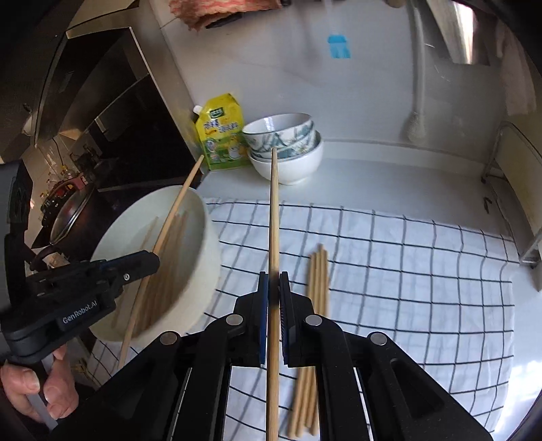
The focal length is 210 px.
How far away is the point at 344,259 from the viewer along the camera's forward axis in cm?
26.6

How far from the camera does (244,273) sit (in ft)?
0.957

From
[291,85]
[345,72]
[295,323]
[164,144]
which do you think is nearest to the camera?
[295,323]

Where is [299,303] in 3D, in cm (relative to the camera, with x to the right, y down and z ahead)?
(1.3, 3.4, 9.3)

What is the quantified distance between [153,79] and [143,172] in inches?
13.01

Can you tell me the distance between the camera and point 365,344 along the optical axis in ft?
0.217

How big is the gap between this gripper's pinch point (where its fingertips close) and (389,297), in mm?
173

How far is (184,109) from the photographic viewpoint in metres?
0.381

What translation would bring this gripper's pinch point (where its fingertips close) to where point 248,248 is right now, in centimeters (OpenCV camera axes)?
(-3.7, -1.0, 18.6)

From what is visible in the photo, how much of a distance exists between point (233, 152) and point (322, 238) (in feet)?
0.957

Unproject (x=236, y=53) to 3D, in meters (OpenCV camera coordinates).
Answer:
(-0.069, -0.341, 0.287)

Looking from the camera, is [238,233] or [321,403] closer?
[321,403]

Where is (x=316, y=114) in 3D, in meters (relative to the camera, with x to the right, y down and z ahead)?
(0.085, -0.226, 0.354)

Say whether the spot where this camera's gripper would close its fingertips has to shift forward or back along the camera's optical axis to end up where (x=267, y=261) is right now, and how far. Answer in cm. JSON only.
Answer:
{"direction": "forward", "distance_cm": 16.5}

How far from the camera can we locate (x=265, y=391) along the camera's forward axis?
18.4 centimetres

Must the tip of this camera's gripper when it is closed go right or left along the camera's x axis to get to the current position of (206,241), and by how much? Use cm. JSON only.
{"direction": "left", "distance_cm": 7.9}

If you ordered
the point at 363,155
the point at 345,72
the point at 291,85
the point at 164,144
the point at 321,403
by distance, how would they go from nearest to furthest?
the point at 321,403
the point at 345,72
the point at 291,85
the point at 363,155
the point at 164,144

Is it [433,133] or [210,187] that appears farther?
[210,187]

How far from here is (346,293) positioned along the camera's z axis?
0.778ft

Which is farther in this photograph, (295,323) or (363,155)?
(363,155)

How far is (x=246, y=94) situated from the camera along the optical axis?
35.7cm

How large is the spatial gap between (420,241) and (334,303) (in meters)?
0.145

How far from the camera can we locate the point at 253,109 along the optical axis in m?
0.381

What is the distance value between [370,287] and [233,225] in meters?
0.235

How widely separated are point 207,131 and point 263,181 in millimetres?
187

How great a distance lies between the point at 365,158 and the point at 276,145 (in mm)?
207

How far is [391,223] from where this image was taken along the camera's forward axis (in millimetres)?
250
